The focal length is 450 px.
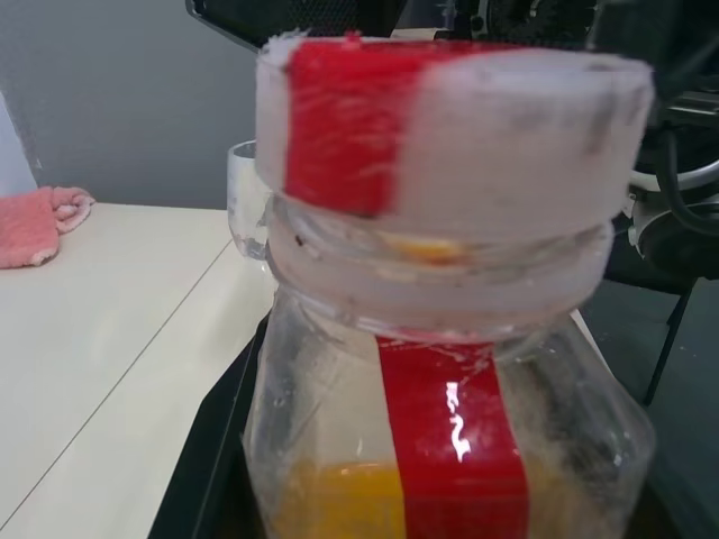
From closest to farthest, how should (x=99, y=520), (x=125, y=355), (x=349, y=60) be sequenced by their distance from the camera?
(x=349, y=60), (x=99, y=520), (x=125, y=355)

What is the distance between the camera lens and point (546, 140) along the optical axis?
0.063 m

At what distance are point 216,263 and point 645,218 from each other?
412mm

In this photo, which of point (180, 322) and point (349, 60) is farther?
point (180, 322)

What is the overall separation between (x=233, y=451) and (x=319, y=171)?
45 millimetres

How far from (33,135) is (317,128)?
2.723 feet

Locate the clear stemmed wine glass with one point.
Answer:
(249, 197)

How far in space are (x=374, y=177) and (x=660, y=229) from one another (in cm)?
26.6

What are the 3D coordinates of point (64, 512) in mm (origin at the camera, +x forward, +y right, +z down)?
(250, -171, 138)

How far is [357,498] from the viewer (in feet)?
0.216

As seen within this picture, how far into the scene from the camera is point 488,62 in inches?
2.40

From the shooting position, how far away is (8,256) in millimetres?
491

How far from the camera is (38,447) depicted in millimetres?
288

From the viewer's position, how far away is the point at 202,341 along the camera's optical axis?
0.385 m

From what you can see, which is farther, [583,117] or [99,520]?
[99,520]

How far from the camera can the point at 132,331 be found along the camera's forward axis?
1.298ft

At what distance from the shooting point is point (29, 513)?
249 millimetres

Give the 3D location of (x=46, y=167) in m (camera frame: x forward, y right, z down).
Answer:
(0.721, -0.521, -0.173)
